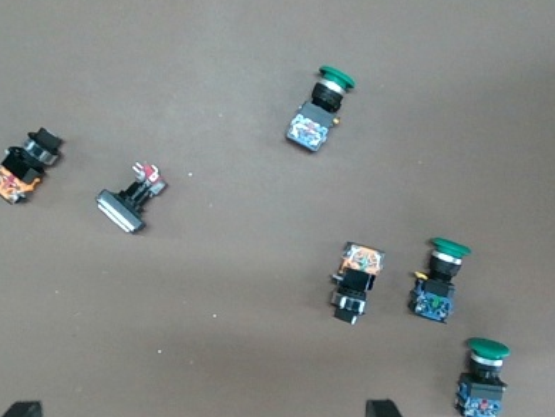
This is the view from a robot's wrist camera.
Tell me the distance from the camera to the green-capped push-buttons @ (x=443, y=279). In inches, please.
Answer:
21.5 in or so.
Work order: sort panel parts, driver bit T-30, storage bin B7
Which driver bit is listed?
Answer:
The work order lists a T-30 driver bit.
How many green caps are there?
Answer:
three
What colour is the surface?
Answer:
greyish brown
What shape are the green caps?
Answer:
round, like mushroom tops
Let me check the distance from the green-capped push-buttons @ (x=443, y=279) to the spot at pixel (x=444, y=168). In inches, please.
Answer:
Somewhere around 4.3 in.
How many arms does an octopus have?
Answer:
An octopus has eight arms.
